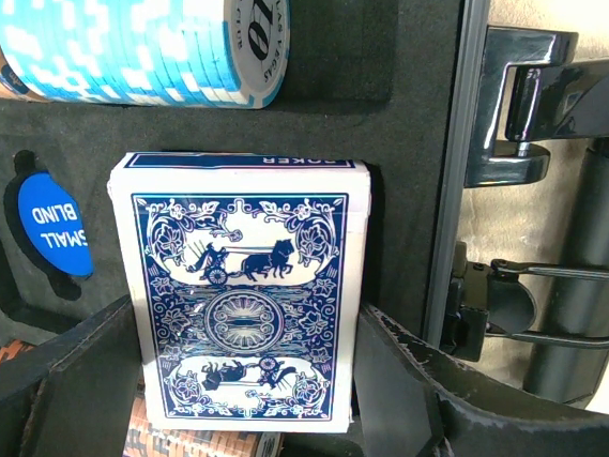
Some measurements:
Not the pixel distance, the real one: how far is point (308, 115) from point (65, 442)? I need it in centimetres. No need to be exact. Just the number.
Answer: 9
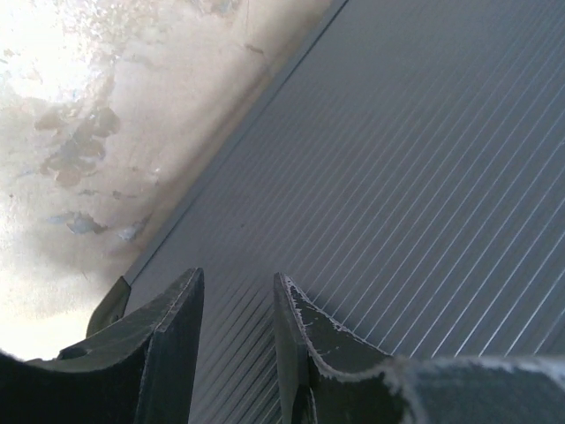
Not the pixel distance, the real one: how far is point (105, 120) from point (218, 114)? I need it in centimetres. No need to be exact. Just the number.
Answer: 8
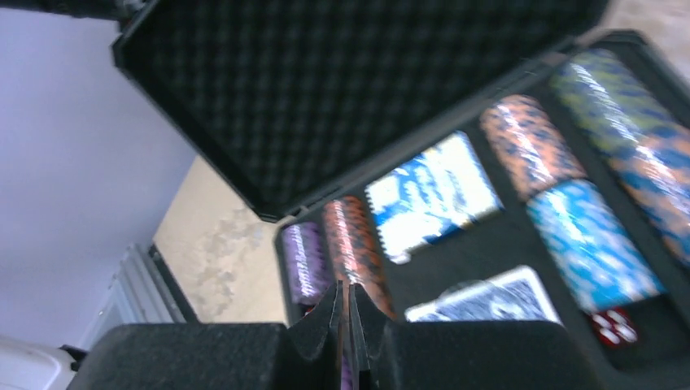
Not the pixel distance, the real one: how far is point (280, 43) from point (482, 359)? I need it in centimetres. No need to be exact. Just the number.
Answer: 32
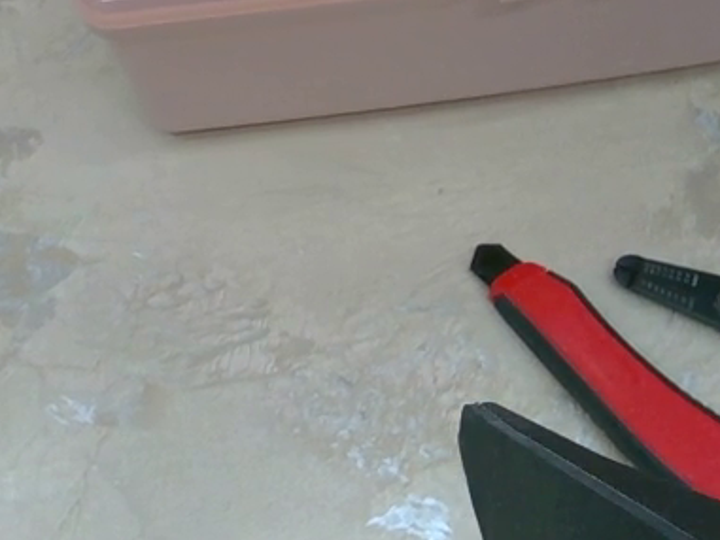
Not the pixel distance, the real one: how far is point (424, 323) from point (520, 4)? I need it in centimetres. No need to be exact. Just the number.
Answer: 15
